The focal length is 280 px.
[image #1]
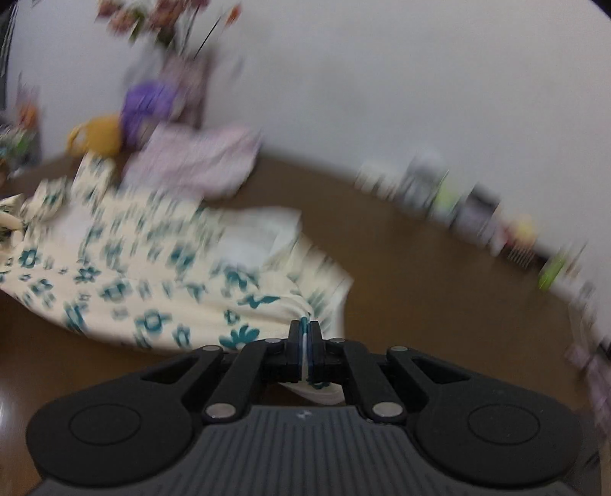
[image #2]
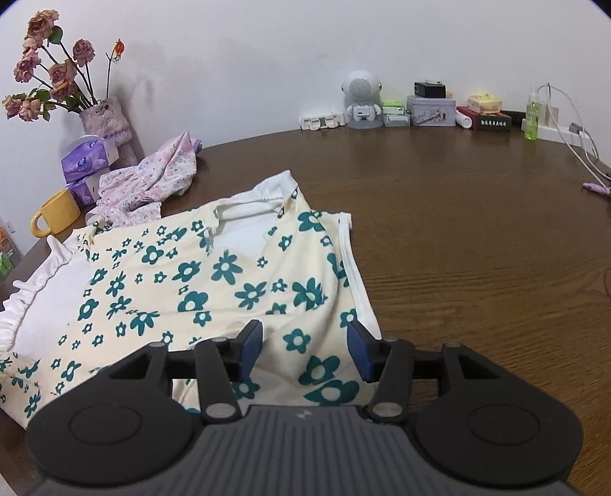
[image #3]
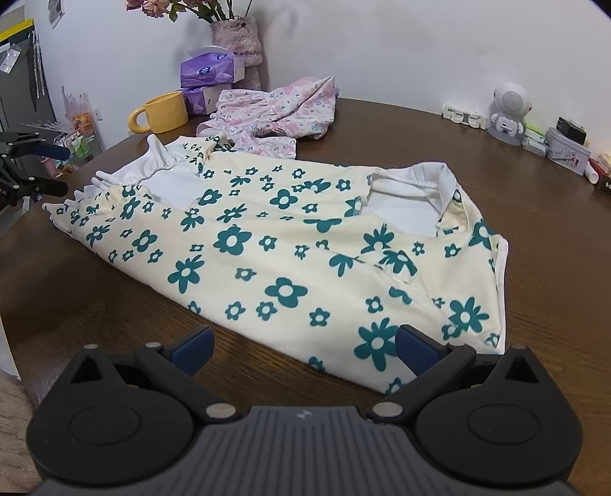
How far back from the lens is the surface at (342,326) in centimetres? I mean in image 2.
Around 17.2 cm
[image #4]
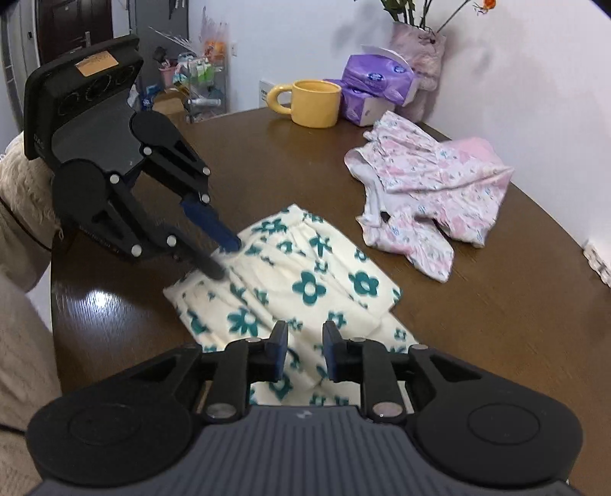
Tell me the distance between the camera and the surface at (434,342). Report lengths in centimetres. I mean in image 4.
Around 24.6 cm
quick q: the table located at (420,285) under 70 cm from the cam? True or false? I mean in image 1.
True
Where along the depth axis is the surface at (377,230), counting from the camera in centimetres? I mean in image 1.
Around 46.6 cm
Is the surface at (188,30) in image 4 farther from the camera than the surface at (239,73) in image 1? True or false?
True
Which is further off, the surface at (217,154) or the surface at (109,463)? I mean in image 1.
The surface at (217,154)
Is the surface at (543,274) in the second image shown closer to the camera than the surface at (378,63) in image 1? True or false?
True
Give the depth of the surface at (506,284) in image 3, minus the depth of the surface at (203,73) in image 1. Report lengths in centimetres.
-43.4 cm
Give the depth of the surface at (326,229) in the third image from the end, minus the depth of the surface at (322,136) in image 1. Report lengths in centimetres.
-43.7 cm
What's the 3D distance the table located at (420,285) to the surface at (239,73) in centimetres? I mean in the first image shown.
Around 70.2 cm
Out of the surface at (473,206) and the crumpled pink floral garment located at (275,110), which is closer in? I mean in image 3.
The surface at (473,206)
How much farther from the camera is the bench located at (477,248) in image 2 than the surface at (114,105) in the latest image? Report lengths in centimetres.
6.5 cm
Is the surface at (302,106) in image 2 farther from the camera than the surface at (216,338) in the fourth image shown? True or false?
True
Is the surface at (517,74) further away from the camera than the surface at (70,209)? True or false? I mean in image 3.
True
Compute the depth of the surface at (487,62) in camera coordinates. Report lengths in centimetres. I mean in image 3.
Around 41.6 cm
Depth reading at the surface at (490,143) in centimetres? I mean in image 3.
Around 43.5 cm
